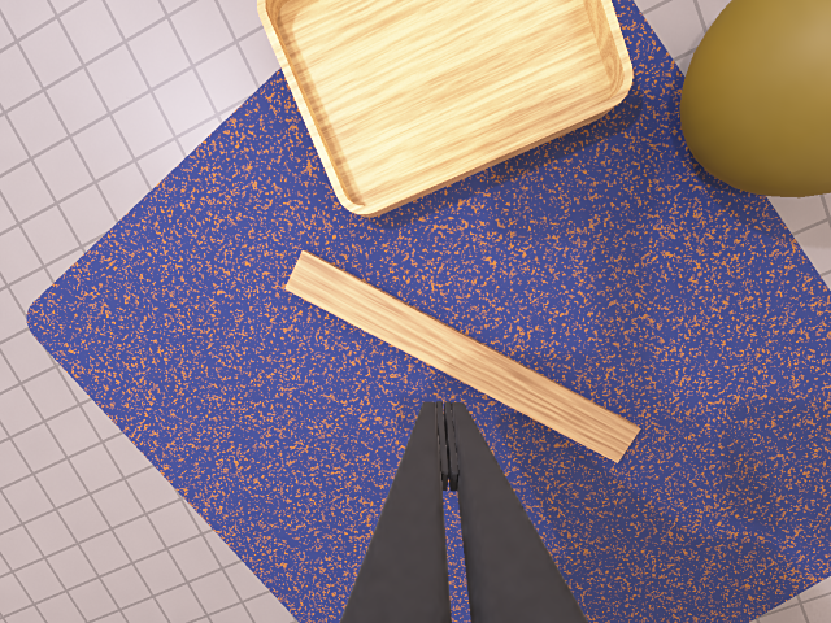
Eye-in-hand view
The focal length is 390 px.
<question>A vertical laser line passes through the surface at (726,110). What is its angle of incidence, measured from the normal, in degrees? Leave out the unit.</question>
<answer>77</answer>
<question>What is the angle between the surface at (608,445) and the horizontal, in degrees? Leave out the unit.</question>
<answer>0</answer>
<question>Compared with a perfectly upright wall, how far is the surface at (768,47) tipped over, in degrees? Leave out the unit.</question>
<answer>27</answer>
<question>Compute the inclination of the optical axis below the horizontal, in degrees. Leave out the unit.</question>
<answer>81</answer>
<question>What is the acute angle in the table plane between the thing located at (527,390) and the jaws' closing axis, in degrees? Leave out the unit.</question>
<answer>26</answer>
